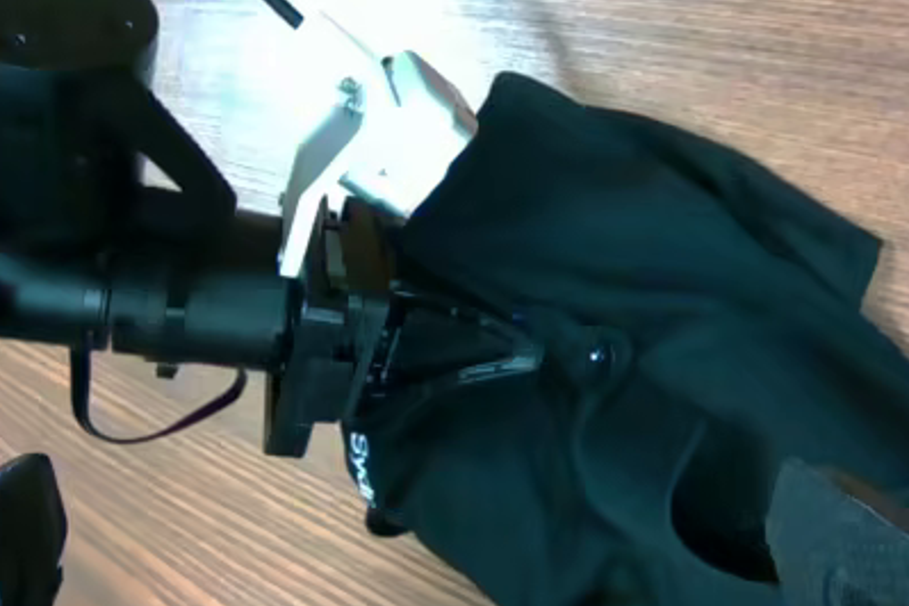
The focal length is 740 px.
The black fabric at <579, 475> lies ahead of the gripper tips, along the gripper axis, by 6.2 inches.
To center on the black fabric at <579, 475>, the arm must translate right.
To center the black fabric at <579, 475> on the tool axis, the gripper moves 2.3 inches to the right and 5.7 inches down.
